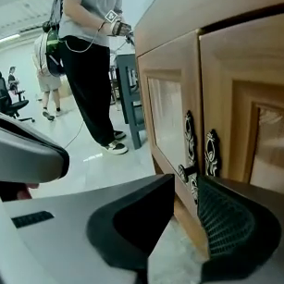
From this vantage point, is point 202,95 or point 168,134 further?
point 168,134

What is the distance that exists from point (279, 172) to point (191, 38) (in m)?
0.126

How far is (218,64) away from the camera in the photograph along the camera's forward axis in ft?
0.246

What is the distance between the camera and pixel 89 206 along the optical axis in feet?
0.233

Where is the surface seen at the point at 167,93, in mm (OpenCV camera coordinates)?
(37, -74, 206)

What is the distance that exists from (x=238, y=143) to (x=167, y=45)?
0.461 feet

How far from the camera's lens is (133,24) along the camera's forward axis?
279 millimetres

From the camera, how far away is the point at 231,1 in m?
0.044

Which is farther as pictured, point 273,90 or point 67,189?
point 67,189

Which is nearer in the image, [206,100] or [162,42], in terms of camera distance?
[206,100]

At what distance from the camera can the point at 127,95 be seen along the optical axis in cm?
103.8

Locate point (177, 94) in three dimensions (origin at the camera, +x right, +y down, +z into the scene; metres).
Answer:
(0.043, -0.059, 0.166)

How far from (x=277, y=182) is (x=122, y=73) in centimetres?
105.1

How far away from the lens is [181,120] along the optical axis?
181 mm

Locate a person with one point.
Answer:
(96, 35)

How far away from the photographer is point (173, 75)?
15.6cm

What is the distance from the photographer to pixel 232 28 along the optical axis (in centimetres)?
5.2

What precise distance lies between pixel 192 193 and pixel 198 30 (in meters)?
0.189
